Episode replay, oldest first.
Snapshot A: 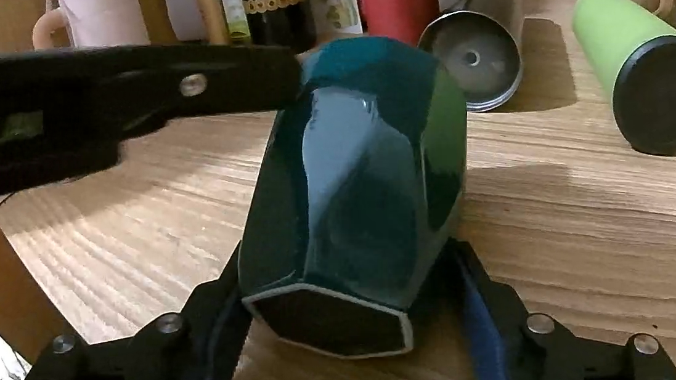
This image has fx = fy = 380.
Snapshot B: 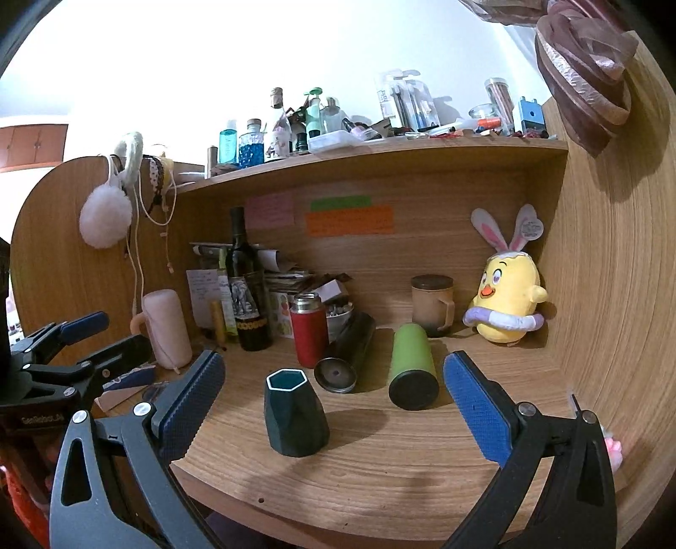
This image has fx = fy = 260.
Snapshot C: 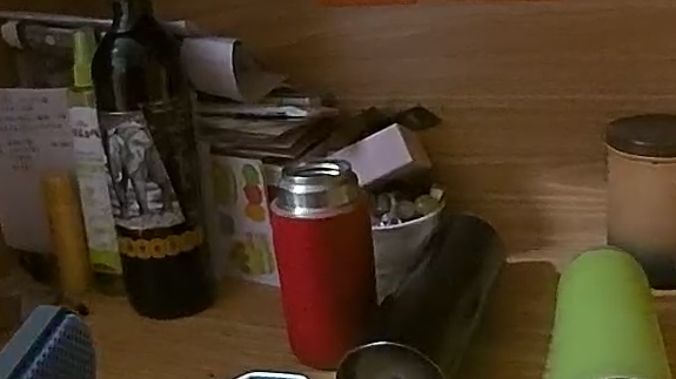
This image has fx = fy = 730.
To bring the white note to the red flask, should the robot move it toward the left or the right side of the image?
Right.
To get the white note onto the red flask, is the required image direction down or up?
Down.
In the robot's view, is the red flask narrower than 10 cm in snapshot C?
Yep.
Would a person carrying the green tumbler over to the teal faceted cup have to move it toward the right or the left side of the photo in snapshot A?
Left.
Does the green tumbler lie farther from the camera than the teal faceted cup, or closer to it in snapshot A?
Farther.
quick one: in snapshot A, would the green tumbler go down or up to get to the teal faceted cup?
Down.
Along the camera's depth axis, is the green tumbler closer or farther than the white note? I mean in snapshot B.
Closer.
